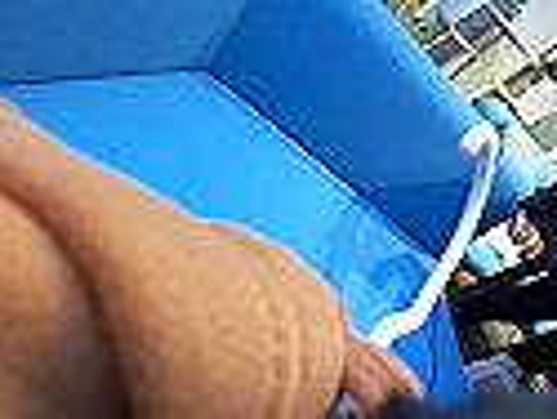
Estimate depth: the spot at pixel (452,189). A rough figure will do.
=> It's 1079 millimeters away.
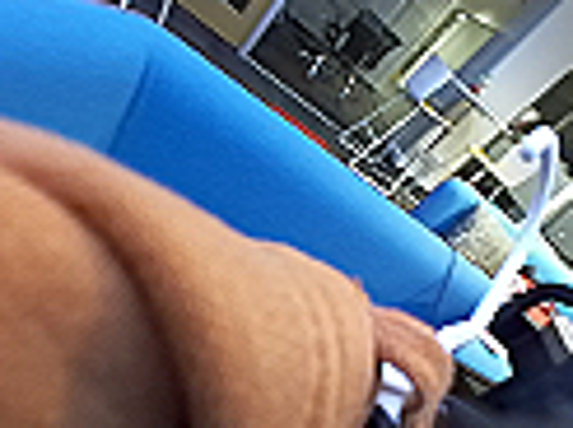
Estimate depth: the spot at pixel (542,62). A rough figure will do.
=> It's 3295 millimeters away.
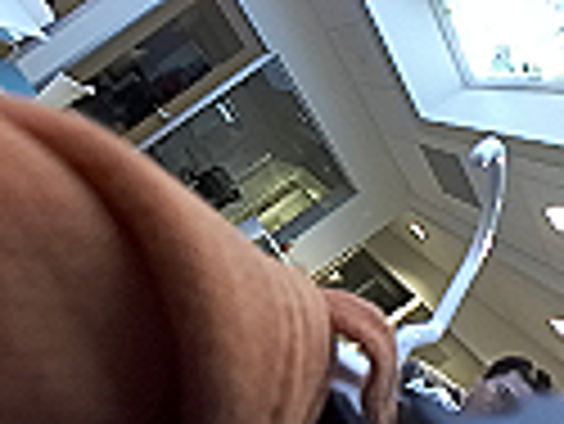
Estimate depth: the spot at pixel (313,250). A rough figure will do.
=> It's 4224 millimeters away.
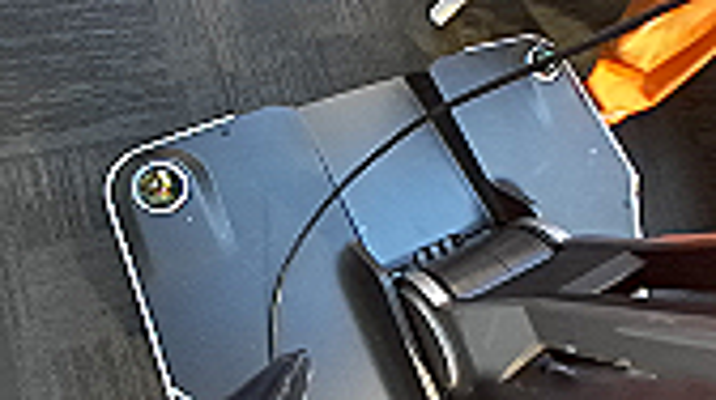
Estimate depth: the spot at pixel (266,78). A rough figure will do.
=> It's 740 millimeters away.
